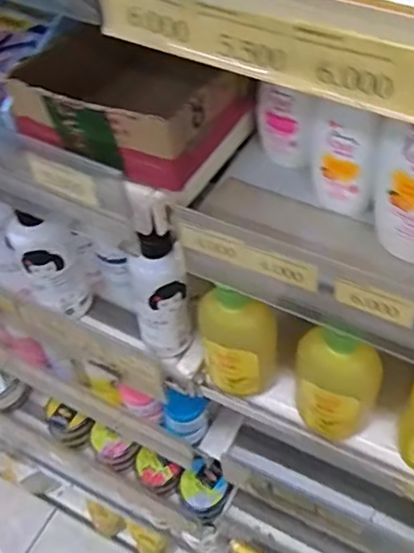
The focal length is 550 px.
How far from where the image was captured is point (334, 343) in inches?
17.33

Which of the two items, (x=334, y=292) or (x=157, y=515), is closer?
(x=334, y=292)

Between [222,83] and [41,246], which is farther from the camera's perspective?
[41,246]

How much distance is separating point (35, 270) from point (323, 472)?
438 mm

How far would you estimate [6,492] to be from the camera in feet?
6.051

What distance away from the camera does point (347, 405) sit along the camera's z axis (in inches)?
18.49

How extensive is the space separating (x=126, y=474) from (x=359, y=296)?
77.1cm

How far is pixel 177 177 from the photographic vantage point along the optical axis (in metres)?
0.357

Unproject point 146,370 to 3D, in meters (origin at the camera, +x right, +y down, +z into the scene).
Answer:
(-0.053, 0.083, 0.581)

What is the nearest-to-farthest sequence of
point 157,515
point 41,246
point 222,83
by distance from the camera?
point 222,83 < point 41,246 < point 157,515

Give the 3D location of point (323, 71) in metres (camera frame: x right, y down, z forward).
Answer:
(0.045, -0.080, 0.198)

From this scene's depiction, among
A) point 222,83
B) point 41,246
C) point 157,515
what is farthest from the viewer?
point 157,515

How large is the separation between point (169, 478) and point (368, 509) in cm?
36.3

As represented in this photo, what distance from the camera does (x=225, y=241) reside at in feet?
1.231

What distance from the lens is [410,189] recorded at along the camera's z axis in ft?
1.054

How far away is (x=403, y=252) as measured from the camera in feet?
1.192

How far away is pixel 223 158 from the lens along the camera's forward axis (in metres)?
0.442

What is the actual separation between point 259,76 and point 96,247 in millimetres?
422

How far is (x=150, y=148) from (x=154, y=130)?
18mm

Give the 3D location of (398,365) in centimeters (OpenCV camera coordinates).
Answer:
(16.8, 7.4, 48.2)

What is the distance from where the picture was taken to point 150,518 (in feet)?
3.871

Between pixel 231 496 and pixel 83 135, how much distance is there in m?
0.708
